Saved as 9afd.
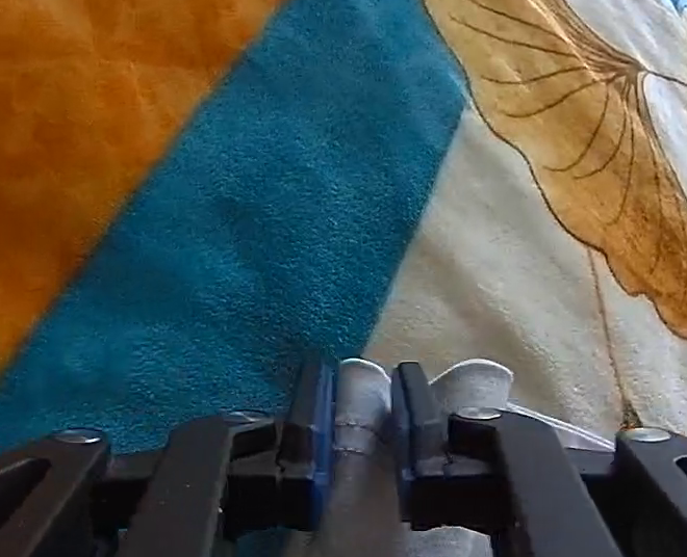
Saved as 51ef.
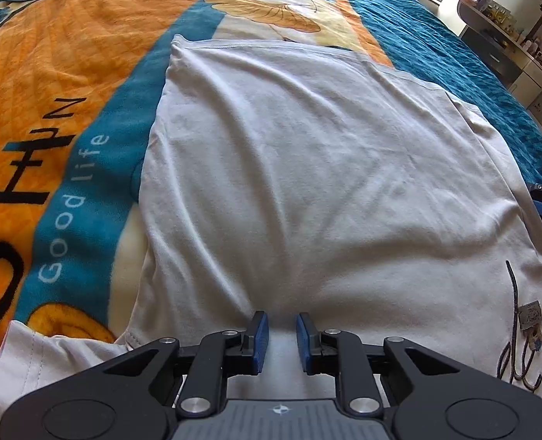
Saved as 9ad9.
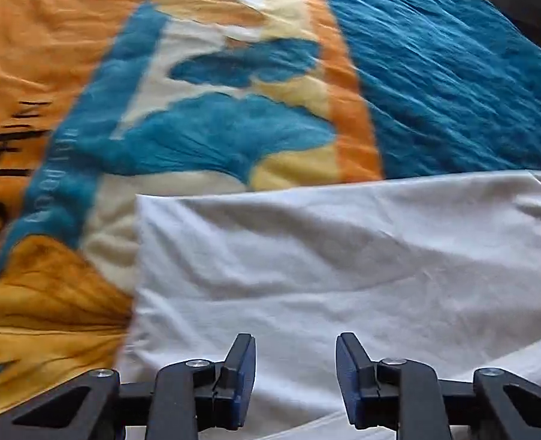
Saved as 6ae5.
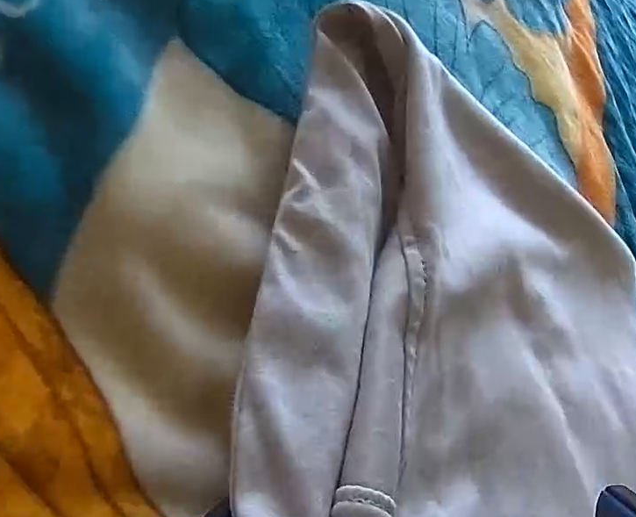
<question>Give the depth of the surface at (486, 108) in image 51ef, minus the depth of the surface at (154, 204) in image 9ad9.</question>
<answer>0.064 metres</answer>
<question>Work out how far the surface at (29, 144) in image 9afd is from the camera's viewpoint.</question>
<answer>0.150 metres</answer>
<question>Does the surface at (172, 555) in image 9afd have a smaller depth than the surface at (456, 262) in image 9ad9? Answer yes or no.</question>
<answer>Yes</answer>
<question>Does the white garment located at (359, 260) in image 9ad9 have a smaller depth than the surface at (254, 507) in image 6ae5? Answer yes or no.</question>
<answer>No</answer>
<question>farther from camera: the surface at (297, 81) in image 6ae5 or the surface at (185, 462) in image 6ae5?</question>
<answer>The surface at (297, 81) in image 6ae5</answer>
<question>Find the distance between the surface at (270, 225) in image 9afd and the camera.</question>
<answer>0.176 metres</answer>
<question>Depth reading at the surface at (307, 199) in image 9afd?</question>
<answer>0.185 metres</answer>
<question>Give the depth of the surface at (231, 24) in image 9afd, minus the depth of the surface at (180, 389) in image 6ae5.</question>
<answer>0.058 metres</answer>
